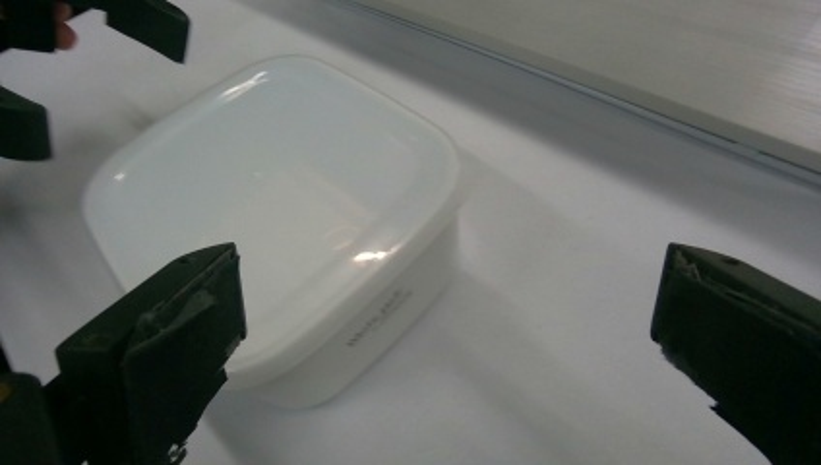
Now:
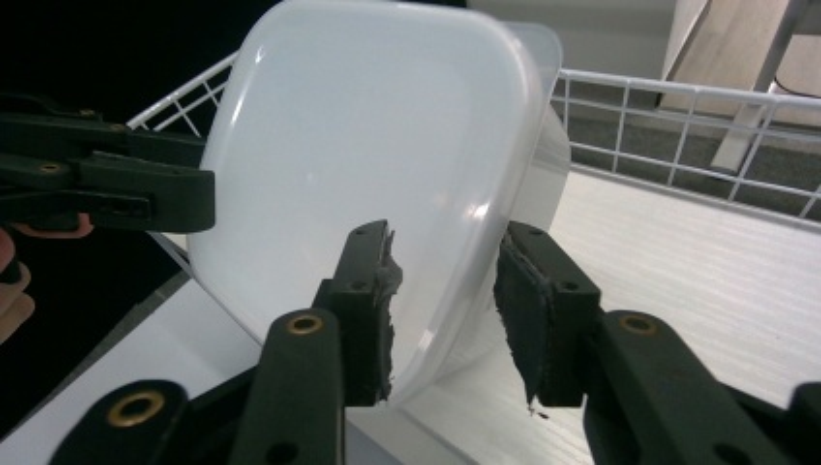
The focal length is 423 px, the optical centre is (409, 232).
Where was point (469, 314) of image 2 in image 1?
moved
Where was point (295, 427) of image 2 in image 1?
on the gripper
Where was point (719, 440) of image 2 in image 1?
on the gripper
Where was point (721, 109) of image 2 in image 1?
out of view
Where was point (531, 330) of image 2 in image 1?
on the gripper
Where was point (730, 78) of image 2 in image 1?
out of view
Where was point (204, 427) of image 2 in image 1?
on the gripper
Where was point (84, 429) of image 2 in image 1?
on the gripper
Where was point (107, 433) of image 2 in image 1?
on the gripper
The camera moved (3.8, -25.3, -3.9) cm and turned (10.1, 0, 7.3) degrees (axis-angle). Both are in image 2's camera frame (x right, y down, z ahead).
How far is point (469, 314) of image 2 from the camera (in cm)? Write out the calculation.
Same point in image 1: it moved, so can't triangulate
Estimated depth ≈ 12.5 cm
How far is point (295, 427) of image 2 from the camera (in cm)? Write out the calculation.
Same point in image 1: it moves with the camera, so can't triangulate
Estimated depth ≈ 5.0 cm
